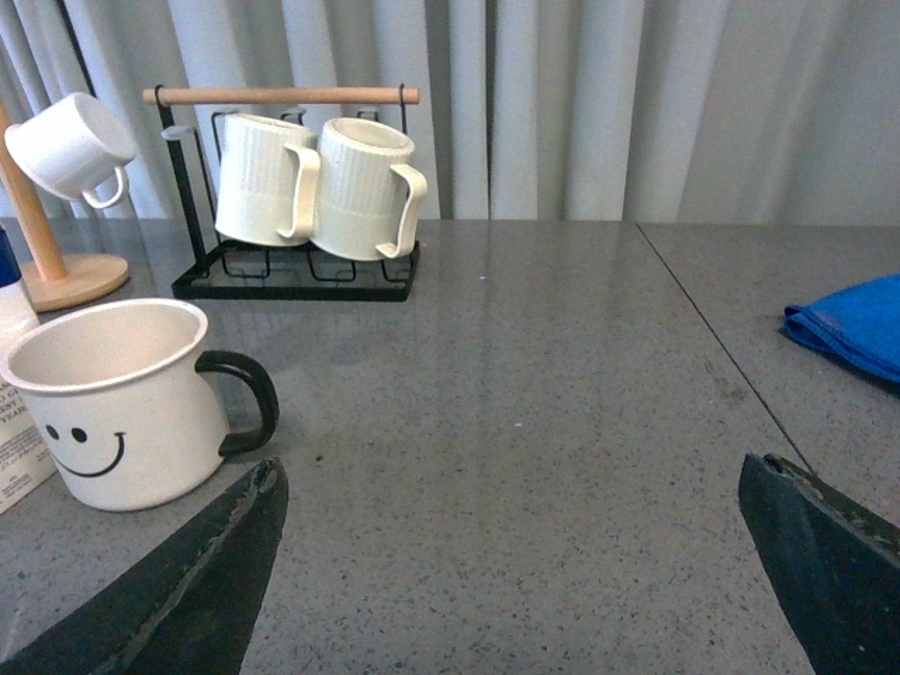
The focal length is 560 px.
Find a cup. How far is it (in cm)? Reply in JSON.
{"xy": [117, 401], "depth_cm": 24.7}
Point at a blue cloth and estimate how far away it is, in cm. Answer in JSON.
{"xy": [851, 328], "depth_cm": 40.6}
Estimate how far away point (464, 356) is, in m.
0.42
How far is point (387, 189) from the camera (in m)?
0.43
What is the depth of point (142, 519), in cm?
28.4
